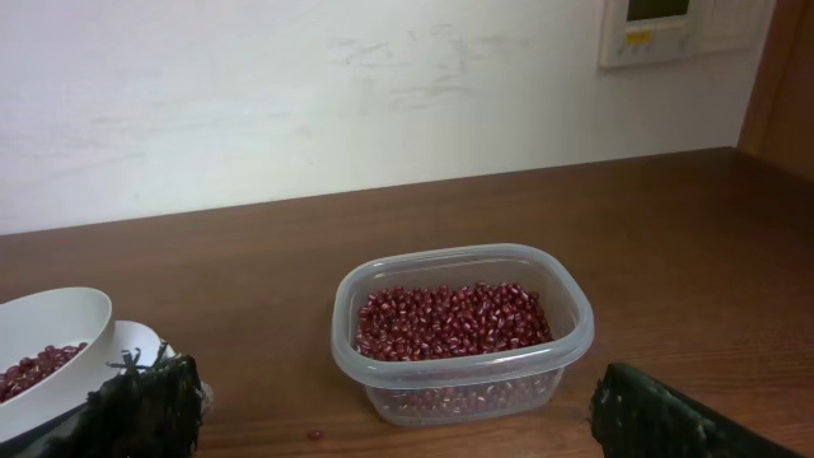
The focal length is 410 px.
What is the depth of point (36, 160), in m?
0.57
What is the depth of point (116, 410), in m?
0.07
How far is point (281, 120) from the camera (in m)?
0.57
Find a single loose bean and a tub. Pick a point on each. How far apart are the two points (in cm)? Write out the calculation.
Single loose bean: pixel (313, 437), depth ≈ 27.5 cm
Tub: pixel (463, 327), depth ≈ 29.6 cm
Offset in the image plane ≈ 12.4 cm
Depth offset = 29.6 − 27.5 = 2.1 cm
Straight-line distance = √(offset in the image plane² + depth offset²) = √(12.4² + 2.1²) = 12.6 cm
